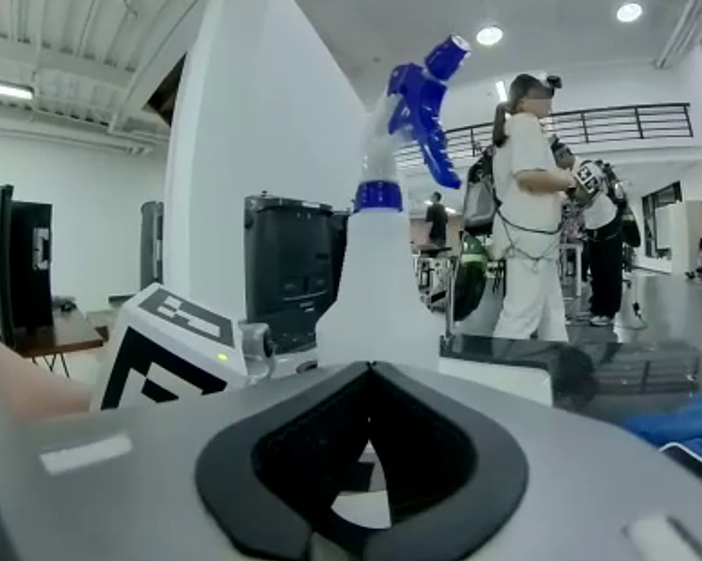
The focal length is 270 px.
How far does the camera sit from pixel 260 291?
1373mm

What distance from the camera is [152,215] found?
162.5 cm

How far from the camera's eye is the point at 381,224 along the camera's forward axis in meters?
0.154

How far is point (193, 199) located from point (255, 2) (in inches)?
41.18

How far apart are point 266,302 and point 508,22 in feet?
21.229

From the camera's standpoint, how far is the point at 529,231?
92.5 cm

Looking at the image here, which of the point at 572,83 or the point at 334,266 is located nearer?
the point at 334,266

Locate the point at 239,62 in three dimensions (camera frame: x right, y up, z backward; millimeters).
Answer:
(-512, 920, -920)

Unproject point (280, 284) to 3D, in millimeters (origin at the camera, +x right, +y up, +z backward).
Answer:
(-367, -22, -1419)

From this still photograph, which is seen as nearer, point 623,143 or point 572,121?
point 623,143

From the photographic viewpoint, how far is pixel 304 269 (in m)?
1.541

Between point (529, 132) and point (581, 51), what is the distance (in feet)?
21.165

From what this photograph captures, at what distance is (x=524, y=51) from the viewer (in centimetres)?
400.4

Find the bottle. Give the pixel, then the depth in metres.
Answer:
(374, 269), 0.155 metres

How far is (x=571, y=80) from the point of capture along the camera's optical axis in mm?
3804

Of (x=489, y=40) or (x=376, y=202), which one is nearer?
(x=376, y=202)

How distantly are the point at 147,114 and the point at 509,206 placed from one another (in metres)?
3.831

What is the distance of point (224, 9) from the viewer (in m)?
0.795
